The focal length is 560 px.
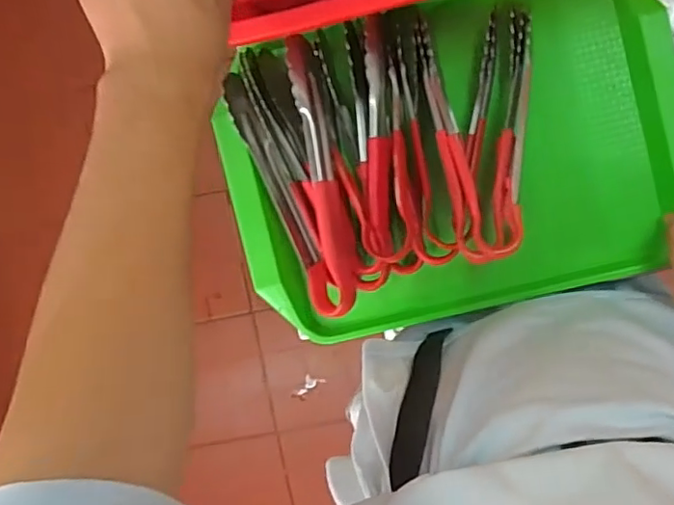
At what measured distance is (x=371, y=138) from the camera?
488 mm

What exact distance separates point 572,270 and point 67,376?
1.306 feet

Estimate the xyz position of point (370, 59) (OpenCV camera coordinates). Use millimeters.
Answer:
(30, -166, 478)

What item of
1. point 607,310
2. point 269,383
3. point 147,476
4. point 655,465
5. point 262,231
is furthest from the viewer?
point 269,383

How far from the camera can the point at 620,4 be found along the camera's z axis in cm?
45.1

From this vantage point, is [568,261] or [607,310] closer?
[607,310]

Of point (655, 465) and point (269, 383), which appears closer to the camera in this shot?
point (655, 465)

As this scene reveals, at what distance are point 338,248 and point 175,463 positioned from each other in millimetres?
213

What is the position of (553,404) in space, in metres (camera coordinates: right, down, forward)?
(0.136, 0.096, 0.340)

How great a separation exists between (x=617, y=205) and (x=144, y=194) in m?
0.395

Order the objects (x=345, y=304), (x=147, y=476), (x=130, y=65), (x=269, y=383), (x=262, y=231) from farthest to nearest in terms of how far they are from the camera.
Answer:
1. (x=269, y=383)
2. (x=262, y=231)
3. (x=345, y=304)
4. (x=130, y=65)
5. (x=147, y=476)

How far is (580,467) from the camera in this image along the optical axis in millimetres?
282

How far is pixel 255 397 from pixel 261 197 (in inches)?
40.04

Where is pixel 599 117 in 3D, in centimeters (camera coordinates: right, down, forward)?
(24.5, -12.6, 48.2)

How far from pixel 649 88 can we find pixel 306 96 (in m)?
0.304

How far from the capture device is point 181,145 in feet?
1.149

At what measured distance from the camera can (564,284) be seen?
507 mm

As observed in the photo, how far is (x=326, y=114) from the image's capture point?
0.501 meters

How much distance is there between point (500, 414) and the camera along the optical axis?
0.349 meters

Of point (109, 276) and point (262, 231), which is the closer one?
point (109, 276)

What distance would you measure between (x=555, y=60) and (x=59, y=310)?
424mm

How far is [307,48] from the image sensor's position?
0.495m

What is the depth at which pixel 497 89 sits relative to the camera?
50.1 centimetres
